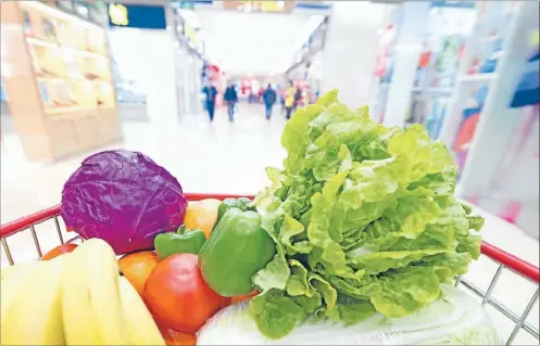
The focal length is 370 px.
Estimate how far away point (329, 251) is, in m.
0.331
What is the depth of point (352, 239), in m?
0.352
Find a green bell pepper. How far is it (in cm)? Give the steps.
Pixel: (236, 253)
Edge pixels: (218, 293), (253, 212)
Size in the image = √((253 - 218)² + (293 - 212)²) = 88 px
Actual size ≈ 8.6 cm
Distance = focal length · actual size / size in the image = 370 · 8.6 / 88 = 36.2 cm
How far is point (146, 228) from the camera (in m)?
0.451
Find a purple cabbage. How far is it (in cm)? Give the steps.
Pixel: (122, 200)
Edge pixels: (62, 193), (185, 207)
Size in the image = √((185 - 62)² + (207 - 193)²) = 124 px
Actual size ≈ 14.8 cm
Distance = focal length · actual size / size in the image = 370 · 14.8 / 124 = 44.2 cm
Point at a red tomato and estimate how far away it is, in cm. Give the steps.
Pixel: (180, 294)
Edge pixels: (159, 263), (202, 324)
Size in the image = √((202 - 159)² + (324 - 263)²) = 75 px
Actual size ≈ 7.7 cm
Distance = focal length · actual size / size in the image = 370 · 7.7 / 75 = 38.0 cm
